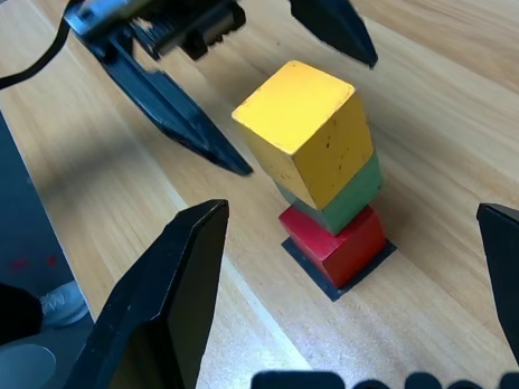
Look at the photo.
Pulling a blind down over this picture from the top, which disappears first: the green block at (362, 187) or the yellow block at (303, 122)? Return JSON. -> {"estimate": "the yellow block"}
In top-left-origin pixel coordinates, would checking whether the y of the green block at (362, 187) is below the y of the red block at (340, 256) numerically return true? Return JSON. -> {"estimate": "yes"}
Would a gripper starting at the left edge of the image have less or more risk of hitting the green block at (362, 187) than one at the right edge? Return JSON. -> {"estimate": "less"}
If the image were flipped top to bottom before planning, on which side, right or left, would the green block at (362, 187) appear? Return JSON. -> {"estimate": "right"}
